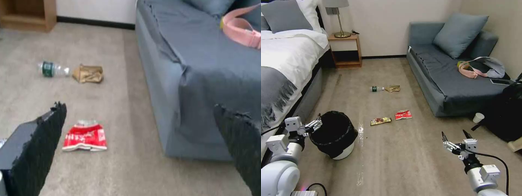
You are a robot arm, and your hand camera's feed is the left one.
(1) Work out how long the red wrapper at 85,137 is.
a: 6 inches
b: 10 inches
Solution: a: 6 inches
(2) Give me the depth of the red wrapper at 85,137.
a: 29 inches
b: 6 inches
c: 3 inches
d: 13 inches
Solution: a: 29 inches
